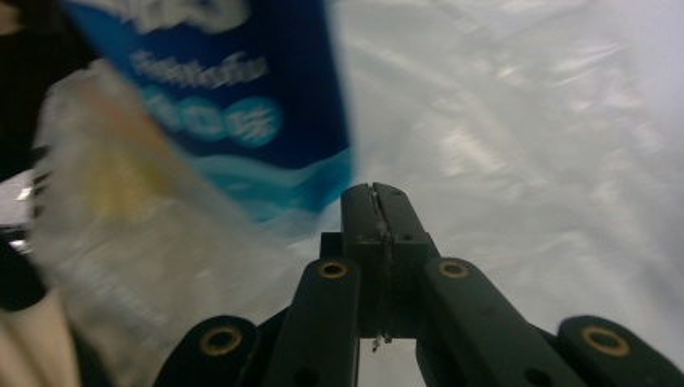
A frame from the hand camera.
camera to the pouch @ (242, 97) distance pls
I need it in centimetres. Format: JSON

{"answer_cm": 9.2}

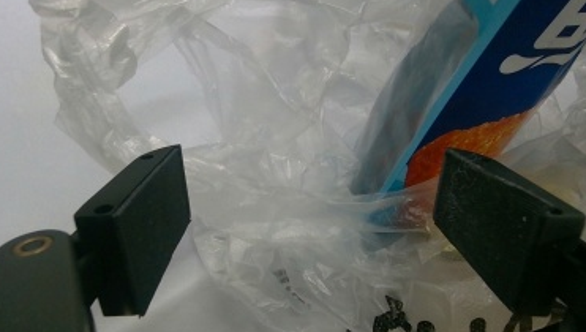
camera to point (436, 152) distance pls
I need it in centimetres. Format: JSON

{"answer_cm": 13.4}

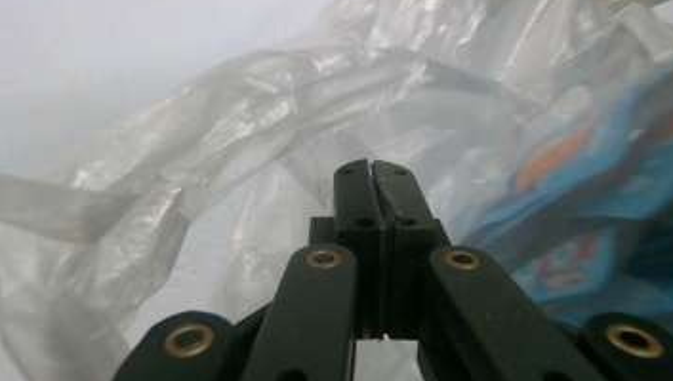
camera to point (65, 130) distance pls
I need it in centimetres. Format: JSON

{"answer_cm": 16.3}

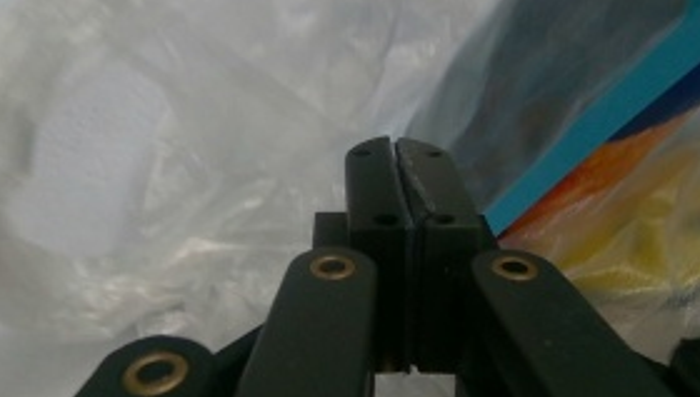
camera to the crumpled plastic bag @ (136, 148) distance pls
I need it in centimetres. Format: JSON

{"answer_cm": 19.8}

